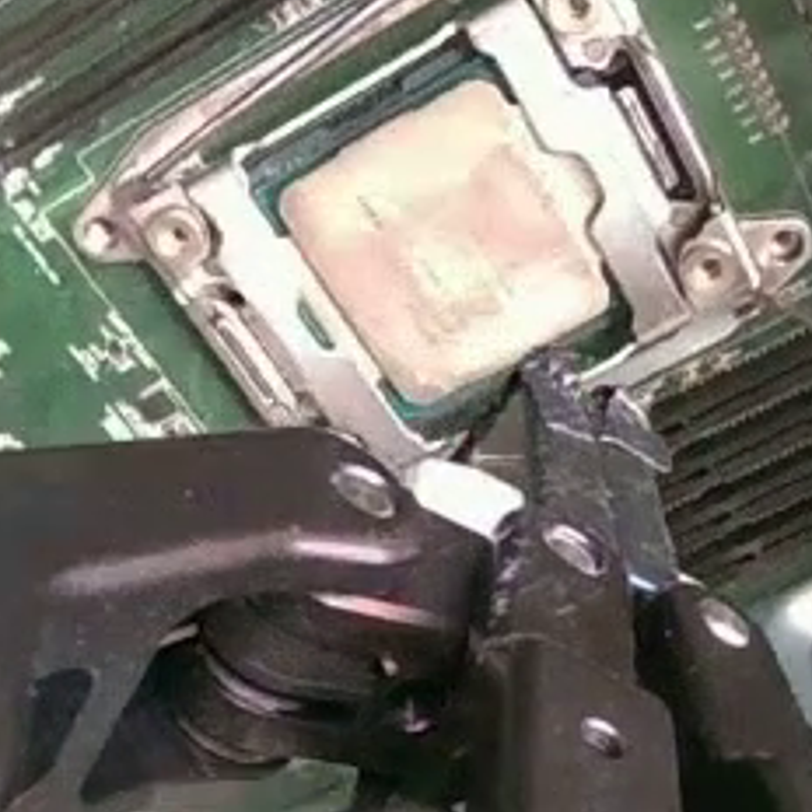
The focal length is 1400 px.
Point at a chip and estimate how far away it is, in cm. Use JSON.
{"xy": [442, 225], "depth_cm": 21.3}
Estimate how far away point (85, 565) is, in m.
0.087
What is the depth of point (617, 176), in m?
0.209
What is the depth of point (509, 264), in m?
0.216
